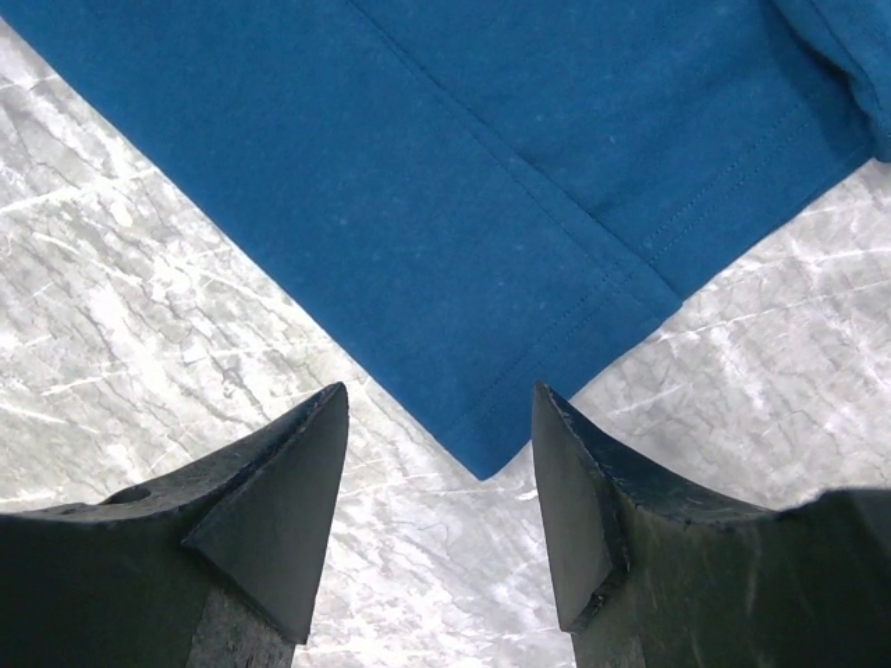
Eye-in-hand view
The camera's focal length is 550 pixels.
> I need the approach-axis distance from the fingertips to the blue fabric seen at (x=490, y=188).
0.079 m
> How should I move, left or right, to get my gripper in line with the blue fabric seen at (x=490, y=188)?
Right
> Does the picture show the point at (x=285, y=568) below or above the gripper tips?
Below
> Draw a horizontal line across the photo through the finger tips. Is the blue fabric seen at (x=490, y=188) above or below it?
Above
